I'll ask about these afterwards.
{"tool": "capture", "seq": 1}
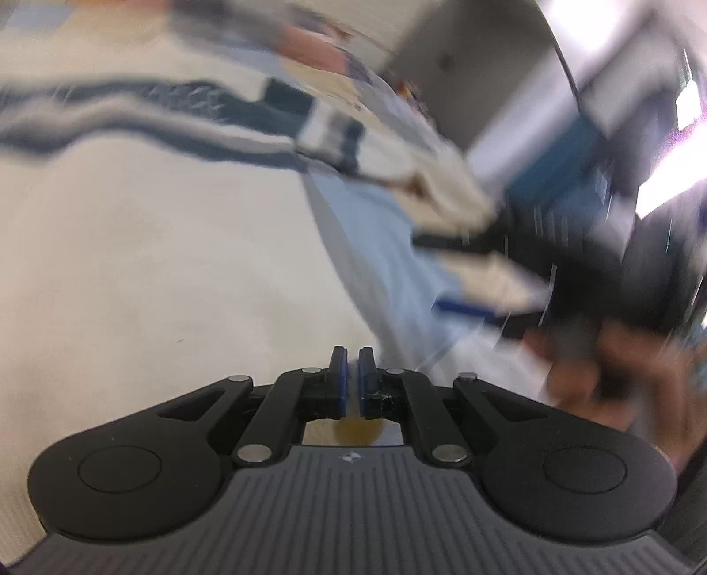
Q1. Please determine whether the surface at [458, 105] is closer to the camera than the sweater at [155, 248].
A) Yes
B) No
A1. B) No

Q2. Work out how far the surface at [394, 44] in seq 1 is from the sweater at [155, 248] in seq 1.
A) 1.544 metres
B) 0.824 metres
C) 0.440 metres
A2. A) 1.544 metres

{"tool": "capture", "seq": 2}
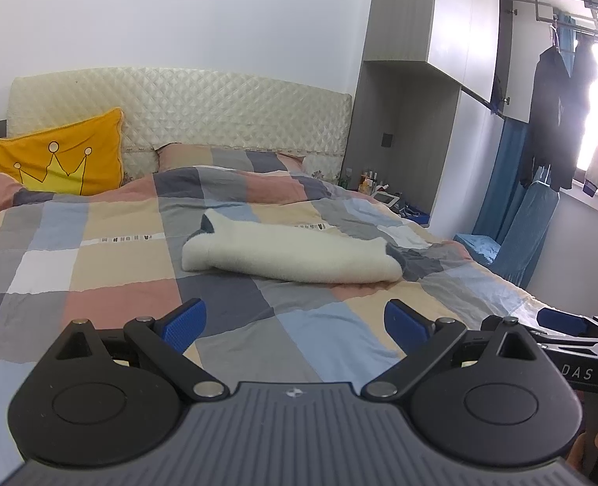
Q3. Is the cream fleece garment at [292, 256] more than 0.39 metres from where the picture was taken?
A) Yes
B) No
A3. A) Yes

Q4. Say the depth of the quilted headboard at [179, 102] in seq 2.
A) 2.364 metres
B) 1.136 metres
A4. B) 1.136 metres

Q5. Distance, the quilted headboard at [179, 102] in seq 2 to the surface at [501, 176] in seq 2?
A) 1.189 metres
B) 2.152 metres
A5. B) 2.152 metres

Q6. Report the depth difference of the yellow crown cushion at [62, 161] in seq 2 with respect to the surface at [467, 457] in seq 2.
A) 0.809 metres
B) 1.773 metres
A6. A) 0.809 metres

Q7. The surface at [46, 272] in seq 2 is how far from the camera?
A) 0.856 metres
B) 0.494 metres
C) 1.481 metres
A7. B) 0.494 metres

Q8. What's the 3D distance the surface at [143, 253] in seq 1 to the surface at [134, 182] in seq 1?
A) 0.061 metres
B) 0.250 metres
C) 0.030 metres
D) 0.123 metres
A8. A) 0.061 metres

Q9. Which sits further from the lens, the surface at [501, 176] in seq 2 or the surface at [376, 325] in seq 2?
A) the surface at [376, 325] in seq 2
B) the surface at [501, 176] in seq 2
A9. B) the surface at [501, 176] in seq 2

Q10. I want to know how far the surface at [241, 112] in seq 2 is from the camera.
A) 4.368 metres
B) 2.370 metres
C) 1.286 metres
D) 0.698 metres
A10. C) 1.286 metres

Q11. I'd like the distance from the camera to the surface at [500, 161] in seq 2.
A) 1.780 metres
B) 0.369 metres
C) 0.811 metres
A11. A) 1.780 metres

